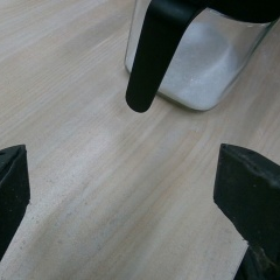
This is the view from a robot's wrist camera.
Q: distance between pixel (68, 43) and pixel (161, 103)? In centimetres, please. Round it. 9 cm
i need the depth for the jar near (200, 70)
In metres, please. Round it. 0.15 m
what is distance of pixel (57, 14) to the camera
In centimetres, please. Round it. 21 cm
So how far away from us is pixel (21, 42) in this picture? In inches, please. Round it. 7 in
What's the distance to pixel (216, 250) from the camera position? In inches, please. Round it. 5 in
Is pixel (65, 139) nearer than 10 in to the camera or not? yes
